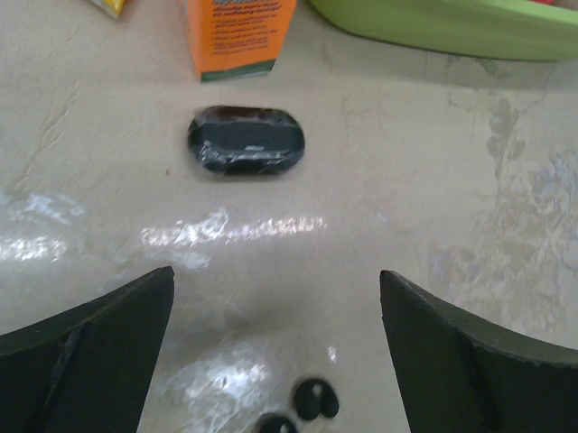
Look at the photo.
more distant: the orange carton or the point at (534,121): point at (534,121)
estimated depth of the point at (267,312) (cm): 21
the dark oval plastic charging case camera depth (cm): 19
